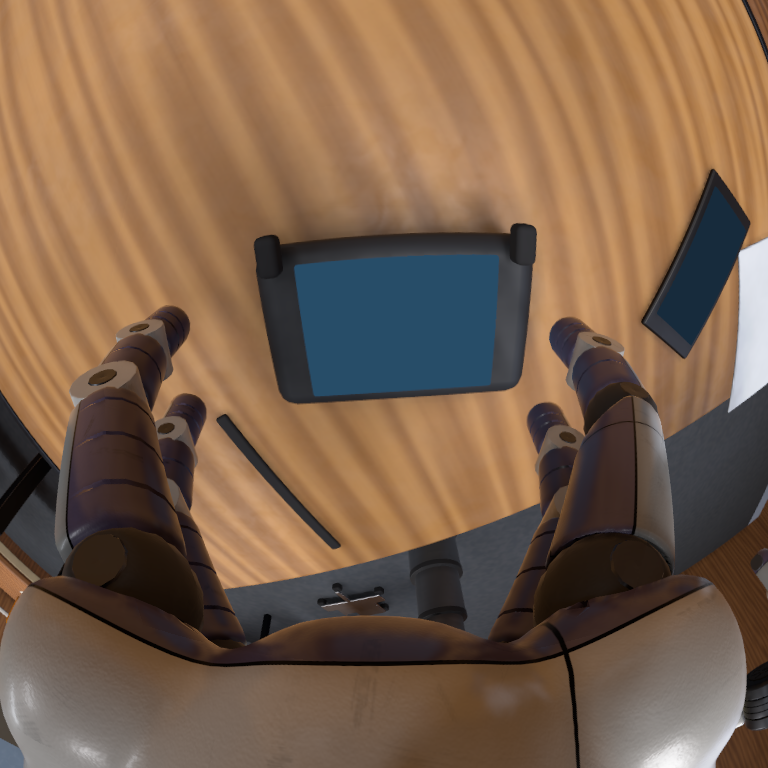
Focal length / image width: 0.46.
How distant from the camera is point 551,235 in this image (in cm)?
28.2

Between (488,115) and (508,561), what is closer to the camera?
(488,115)

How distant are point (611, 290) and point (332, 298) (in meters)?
0.280

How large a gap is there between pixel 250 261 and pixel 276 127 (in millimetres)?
121

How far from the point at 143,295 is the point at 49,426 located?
0.319 m

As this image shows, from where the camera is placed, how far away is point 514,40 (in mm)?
191

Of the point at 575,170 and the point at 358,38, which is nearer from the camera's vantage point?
the point at 358,38

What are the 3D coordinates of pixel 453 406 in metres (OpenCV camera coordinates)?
(0.073, 0.024, 0.369)

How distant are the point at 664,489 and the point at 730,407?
604mm

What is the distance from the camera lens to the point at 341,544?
1.581 feet

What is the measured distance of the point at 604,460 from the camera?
77mm

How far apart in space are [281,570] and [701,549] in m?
3.894

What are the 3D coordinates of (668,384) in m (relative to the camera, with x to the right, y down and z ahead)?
(0.377, 0.001, 0.367)

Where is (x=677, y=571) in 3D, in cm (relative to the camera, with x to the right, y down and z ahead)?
(295.1, 188.5, 236.0)

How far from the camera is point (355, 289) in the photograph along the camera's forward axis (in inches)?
9.84

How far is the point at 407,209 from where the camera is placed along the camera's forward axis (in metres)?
0.272

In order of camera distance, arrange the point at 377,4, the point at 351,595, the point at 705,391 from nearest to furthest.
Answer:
the point at 377,4 < the point at 705,391 < the point at 351,595

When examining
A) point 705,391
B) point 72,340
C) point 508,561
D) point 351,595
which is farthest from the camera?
point 351,595

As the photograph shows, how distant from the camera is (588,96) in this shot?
0.212 metres

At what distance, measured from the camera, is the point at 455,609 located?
29.46 inches

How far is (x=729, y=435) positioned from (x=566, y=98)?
7.917 feet

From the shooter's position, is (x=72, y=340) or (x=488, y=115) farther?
(x=72, y=340)

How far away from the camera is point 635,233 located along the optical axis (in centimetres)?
27.6
